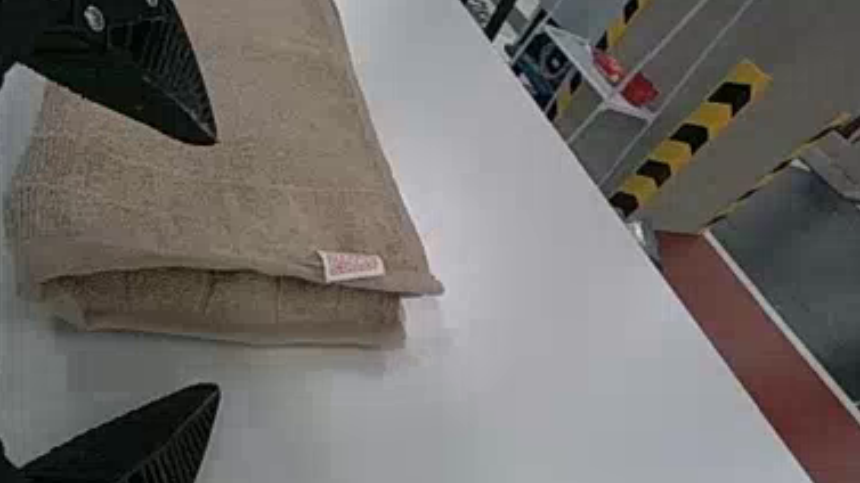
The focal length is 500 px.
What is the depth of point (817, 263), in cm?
327.6
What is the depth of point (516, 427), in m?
0.236
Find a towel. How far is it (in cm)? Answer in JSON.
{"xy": [169, 233], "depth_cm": 20.6}
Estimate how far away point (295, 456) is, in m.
0.182
